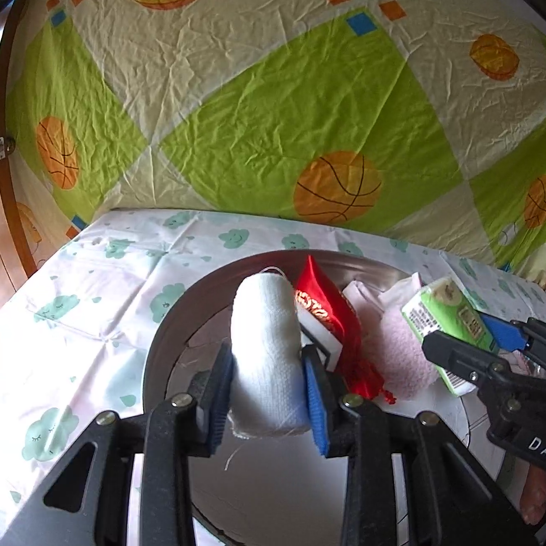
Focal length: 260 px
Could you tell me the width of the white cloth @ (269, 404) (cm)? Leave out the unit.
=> 2.8
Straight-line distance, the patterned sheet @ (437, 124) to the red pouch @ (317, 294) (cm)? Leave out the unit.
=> 37.6
